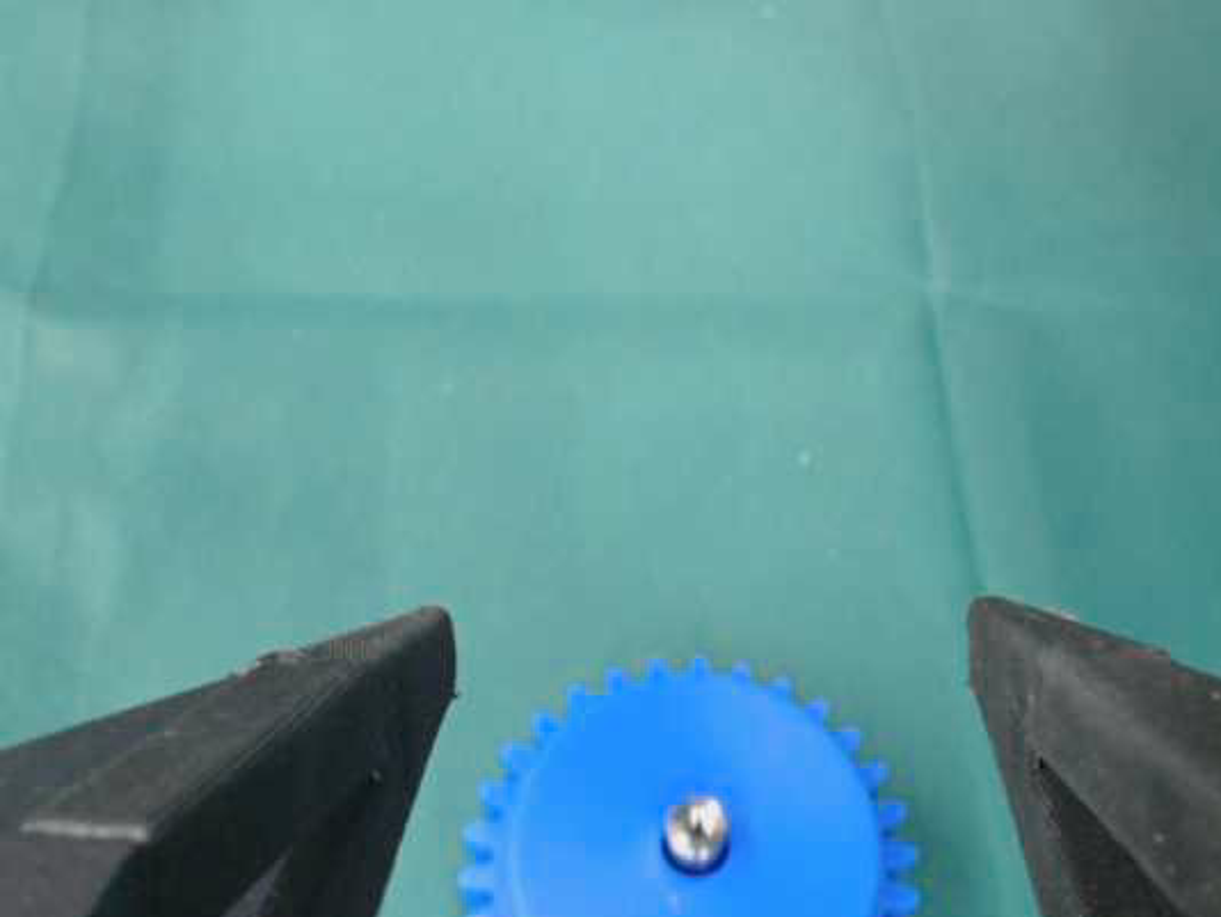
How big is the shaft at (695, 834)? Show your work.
Real size ≈ 1.4 cm
Edge pixels: (691, 869), (700, 796)
Apparent size = √((700 - 691)² + (869 - 796)²) = 74 px
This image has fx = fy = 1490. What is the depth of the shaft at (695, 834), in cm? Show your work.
Depth = focal length × real size / apparent size = 1490 × 1.4 / 74 = 28.2 cm
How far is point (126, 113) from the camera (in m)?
0.41
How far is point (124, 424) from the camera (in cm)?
36.7
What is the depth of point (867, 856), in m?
0.29
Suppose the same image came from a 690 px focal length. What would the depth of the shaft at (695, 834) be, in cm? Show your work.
Depth = focal length × real size / apparent size = 690 × 1.4 / 74 = 13.1 cm
